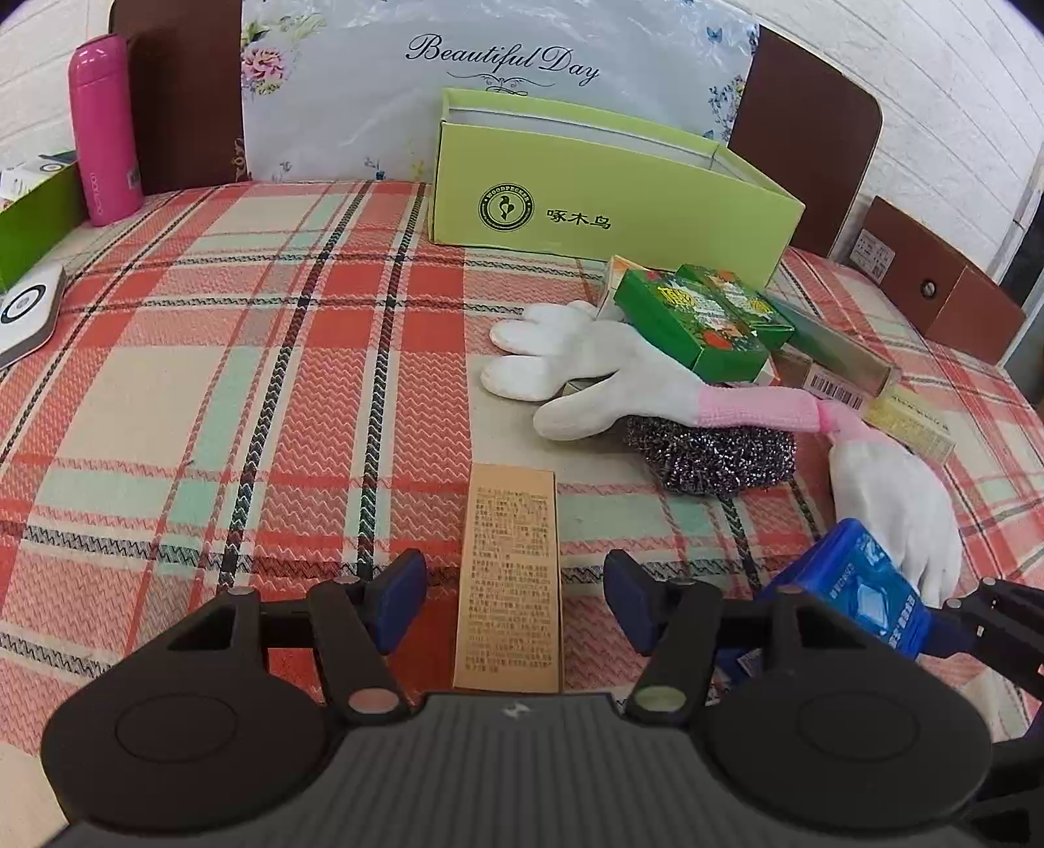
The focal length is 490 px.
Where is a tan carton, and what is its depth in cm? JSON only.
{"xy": [511, 575], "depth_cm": 13.7}
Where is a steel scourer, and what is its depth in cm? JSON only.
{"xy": [712, 451], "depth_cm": 18.3}
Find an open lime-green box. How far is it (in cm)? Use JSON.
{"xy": [607, 190], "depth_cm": 28.8}
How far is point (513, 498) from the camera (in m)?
0.15
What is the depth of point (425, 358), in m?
0.24
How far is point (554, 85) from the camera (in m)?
0.36
